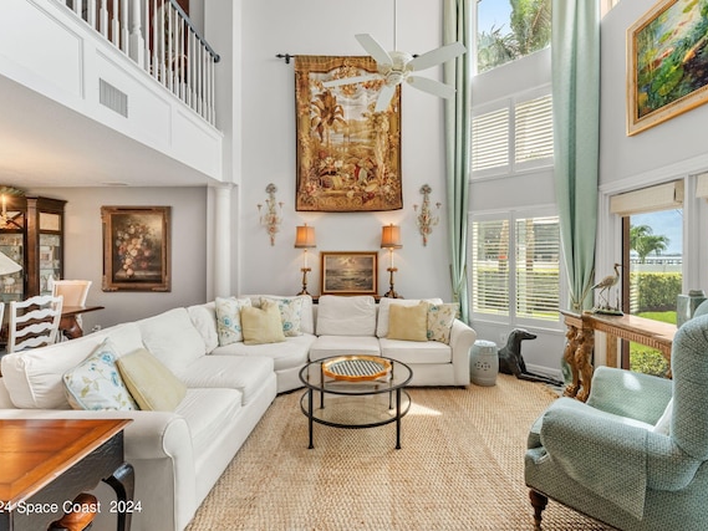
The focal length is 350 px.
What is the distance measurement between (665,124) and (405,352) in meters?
2.92

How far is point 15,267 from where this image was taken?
48.6 inches

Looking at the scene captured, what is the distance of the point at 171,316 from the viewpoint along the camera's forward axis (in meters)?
3.00

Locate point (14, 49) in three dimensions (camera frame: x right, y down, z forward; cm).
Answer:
(-169, -108, 180)

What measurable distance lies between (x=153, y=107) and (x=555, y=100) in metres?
3.91

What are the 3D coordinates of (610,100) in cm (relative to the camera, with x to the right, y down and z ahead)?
(254, -164, 340)

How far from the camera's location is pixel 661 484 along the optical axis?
1222 mm

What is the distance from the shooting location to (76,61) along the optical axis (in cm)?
218

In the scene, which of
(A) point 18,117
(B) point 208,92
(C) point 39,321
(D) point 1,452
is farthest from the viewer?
(B) point 208,92

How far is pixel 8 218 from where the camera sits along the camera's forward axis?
423cm

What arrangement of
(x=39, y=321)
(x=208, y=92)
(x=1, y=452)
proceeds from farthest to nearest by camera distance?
1. (x=208, y=92)
2. (x=39, y=321)
3. (x=1, y=452)

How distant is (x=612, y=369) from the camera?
1951mm

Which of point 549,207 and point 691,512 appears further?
point 549,207

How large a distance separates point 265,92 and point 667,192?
450 cm

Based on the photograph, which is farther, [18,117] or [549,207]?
[549,207]

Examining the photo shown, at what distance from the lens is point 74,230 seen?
15.3ft

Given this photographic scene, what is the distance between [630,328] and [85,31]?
13.2 feet

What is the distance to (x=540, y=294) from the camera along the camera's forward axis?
4.01 meters

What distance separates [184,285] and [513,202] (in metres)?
4.30

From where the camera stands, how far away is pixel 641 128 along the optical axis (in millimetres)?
2959

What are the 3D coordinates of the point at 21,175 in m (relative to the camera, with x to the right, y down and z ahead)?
(-3.55, -0.96, 3.88)

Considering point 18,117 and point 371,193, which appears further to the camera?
point 371,193

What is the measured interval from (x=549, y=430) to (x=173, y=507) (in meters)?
1.67
